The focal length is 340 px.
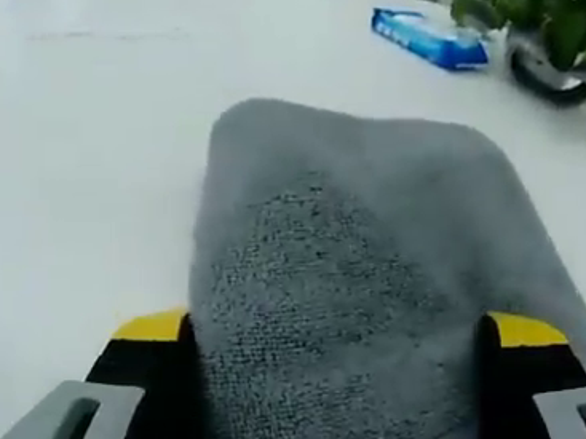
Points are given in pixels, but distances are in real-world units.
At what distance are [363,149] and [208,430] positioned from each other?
0.130 meters

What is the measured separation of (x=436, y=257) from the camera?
0.121 meters

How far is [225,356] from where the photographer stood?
0.096 metres

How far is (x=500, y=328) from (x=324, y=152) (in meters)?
0.098

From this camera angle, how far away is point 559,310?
0.106 m

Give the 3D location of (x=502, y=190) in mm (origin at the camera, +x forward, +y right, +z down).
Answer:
(146, 104, -12)

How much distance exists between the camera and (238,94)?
0.254 meters

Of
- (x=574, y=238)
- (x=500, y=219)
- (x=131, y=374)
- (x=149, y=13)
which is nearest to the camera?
(x=131, y=374)

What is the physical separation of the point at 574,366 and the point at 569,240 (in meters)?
0.180

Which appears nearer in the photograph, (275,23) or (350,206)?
(350,206)

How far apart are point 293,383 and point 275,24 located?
1.397 ft

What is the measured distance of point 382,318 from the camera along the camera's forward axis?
107 millimetres

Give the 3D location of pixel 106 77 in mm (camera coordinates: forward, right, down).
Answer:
(251, -173, -119)

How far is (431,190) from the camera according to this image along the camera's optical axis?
5.45 inches

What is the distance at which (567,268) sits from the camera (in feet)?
0.560

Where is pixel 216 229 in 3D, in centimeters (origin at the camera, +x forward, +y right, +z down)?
(11.6, -2.7, 0.4)

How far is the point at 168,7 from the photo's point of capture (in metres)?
0.410

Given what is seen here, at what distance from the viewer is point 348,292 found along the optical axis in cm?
10.8

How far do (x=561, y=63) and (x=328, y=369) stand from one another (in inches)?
18.69

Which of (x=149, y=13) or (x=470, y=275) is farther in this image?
(x=149, y=13)

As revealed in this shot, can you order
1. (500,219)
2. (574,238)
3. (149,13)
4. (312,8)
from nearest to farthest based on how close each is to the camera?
(500,219) < (574,238) < (149,13) < (312,8)

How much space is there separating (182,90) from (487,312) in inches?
10.04

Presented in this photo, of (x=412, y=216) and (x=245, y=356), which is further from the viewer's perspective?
(x=412, y=216)
